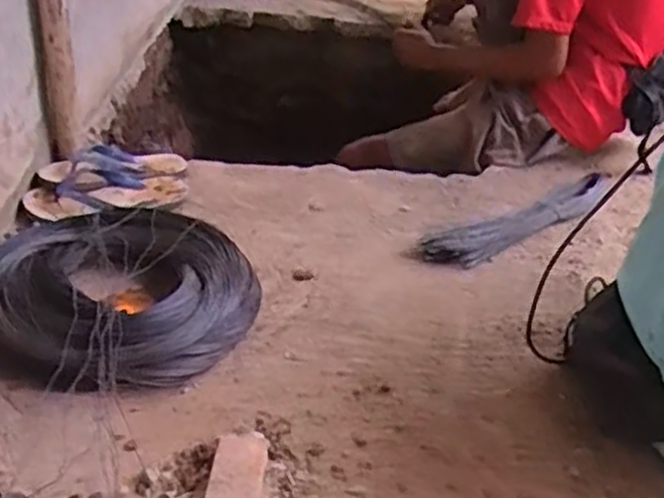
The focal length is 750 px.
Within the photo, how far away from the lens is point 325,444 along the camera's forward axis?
0.86m

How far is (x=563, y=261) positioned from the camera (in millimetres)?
1174

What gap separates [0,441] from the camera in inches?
31.29

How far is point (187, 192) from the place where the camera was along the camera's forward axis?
1.17m

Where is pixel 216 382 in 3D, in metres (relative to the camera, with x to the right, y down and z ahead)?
(-0.141, 0.162, 0.905)

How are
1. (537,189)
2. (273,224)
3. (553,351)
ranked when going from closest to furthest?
(553,351) < (273,224) < (537,189)

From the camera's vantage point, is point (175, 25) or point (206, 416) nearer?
point (206, 416)

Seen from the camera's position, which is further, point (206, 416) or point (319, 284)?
point (319, 284)

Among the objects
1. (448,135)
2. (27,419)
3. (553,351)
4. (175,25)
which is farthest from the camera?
(175,25)

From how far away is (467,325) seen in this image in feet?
3.44

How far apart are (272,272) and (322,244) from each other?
114 mm

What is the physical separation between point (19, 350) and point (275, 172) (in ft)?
1.86

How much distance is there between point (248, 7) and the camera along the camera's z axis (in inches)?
73.10

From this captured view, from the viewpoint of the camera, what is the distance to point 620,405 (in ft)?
2.91

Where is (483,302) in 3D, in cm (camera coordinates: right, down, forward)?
(21.5, 7.7, 108.9)

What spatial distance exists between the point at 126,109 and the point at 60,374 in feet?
2.77

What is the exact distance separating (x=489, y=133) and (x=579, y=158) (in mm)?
172

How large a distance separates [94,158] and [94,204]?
0.12m

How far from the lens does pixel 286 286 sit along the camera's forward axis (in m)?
1.06

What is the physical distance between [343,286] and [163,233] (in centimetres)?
26.8

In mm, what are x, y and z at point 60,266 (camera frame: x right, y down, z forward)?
(-353, 23, 959)

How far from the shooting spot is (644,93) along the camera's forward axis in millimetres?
1368
